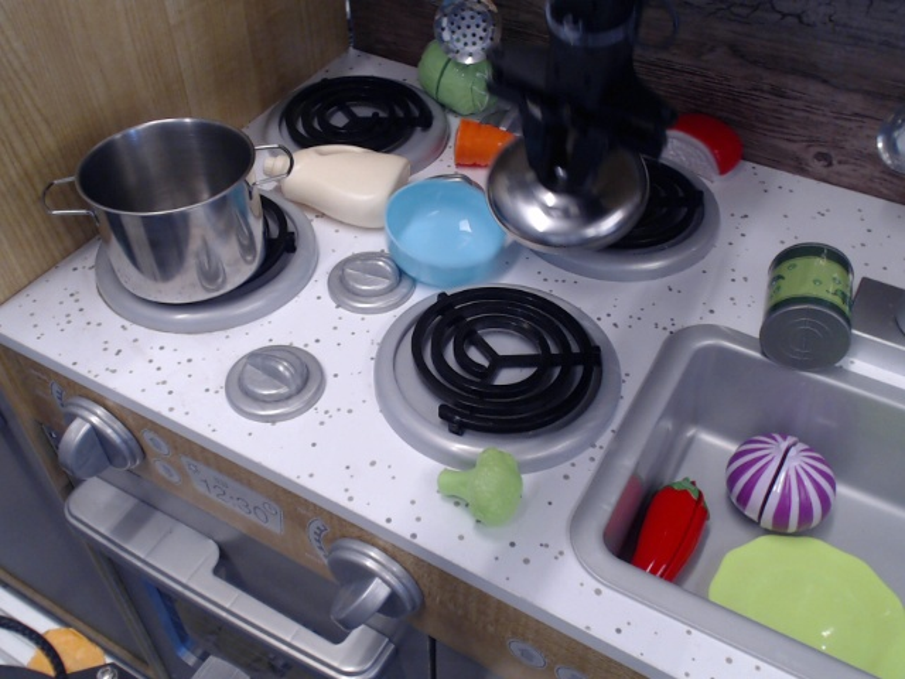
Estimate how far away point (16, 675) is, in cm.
25.8
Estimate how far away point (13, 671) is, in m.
0.26
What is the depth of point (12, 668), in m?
0.26
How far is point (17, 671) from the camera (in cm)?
25.9
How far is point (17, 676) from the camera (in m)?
0.26
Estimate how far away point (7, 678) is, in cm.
25.8
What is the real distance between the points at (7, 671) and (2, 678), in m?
0.002
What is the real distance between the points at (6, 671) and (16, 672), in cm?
0.3
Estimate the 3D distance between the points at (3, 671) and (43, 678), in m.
0.01
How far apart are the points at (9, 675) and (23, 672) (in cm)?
0.4
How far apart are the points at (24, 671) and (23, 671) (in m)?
0.000
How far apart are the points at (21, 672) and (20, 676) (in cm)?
0.1
